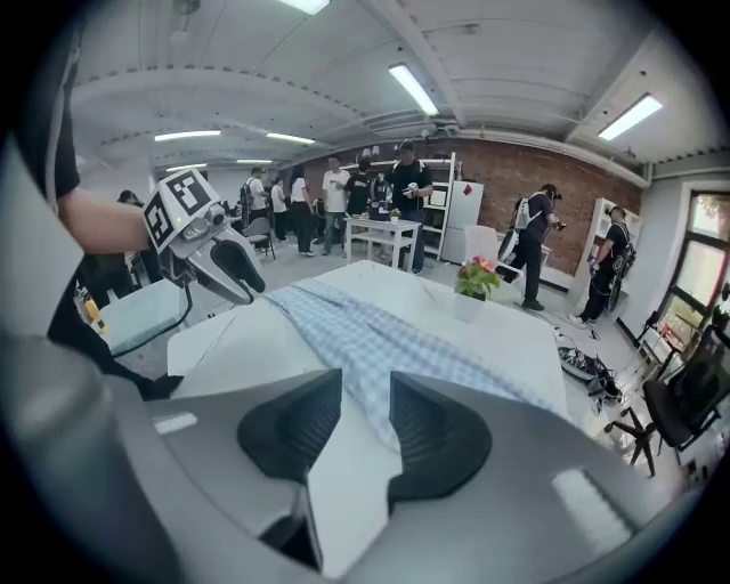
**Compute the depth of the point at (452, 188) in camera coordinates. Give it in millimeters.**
2634 mm

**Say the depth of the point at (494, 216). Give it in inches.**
112 in

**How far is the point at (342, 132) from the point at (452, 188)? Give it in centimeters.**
324 cm

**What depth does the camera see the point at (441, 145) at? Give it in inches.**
112 in

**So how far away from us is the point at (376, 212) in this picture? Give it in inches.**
73 in

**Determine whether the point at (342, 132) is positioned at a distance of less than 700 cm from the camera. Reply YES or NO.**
YES

